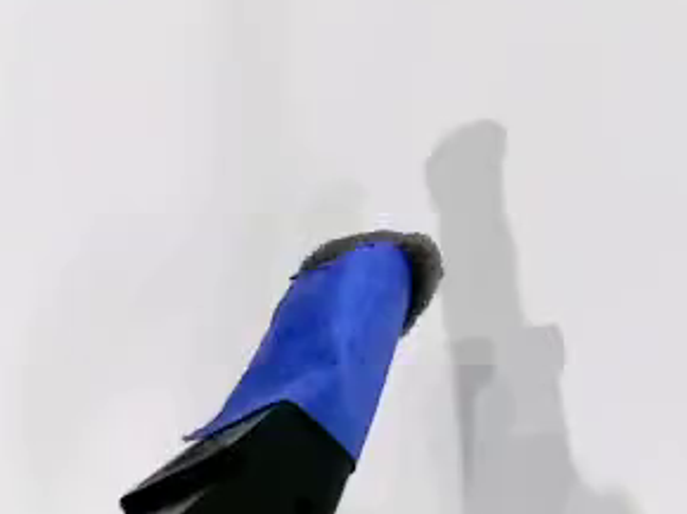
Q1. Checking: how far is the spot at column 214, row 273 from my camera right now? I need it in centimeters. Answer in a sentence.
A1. The spot at column 214, row 273 is at a depth of 25.5 cm.

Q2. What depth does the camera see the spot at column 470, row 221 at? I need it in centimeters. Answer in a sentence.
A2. The distance between the lens and the spot at column 470, row 221 is 18.9 cm.

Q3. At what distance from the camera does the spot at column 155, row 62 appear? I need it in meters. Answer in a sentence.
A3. From the viewpoint of this photo, the spot at column 155, row 62 is 0.289 m away.

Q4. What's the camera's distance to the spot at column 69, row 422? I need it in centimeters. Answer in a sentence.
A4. The camera is separated from the spot at column 69, row 422 by 30.6 cm.

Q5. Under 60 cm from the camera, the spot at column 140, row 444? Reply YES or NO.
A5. YES

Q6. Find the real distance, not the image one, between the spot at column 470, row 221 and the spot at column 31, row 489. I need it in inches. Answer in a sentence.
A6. Taking depth into account, the spot at column 470, row 221 and the spot at column 31, row 489 are 7.2 in apart.

